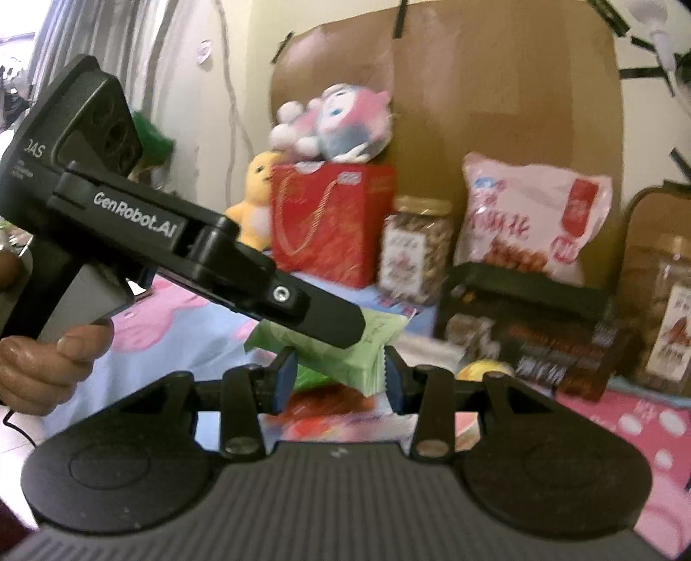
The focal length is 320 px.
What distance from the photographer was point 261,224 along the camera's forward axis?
0.622 meters

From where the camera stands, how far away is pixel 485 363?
23.0 cm

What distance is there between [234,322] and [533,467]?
1.164 ft

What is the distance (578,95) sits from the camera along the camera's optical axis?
0.310 metres

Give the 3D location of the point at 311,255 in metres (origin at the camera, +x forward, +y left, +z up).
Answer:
(0.535, 0.045, 0.037)

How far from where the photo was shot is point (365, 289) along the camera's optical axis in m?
0.500

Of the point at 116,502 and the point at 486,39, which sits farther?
the point at 486,39

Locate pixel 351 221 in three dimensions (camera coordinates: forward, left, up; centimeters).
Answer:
(47.4, -2.0, 8.5)

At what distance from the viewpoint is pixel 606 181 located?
320 mm

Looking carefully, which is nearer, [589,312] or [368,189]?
[589,312]

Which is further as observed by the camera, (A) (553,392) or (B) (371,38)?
(B) (371,38)

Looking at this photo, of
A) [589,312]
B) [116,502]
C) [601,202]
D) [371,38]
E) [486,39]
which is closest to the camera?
[116,502]

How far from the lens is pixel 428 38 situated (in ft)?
1.415

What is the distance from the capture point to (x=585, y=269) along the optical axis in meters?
0.360

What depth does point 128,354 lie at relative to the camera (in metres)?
0.277

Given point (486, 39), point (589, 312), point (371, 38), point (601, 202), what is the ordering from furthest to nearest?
1. point (371, 38)
2. point (486, 39)
3. point (601, 202)
4. point (589, 312)

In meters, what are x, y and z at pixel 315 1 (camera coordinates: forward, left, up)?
(0.549, 0.053, 0.653)

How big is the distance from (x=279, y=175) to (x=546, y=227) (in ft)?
1.419

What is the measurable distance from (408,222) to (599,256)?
0.962ft

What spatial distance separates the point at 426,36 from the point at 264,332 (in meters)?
0.563

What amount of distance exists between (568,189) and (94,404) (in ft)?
1.928

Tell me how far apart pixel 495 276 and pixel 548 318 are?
0.119 m

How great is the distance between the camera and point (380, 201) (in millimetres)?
487
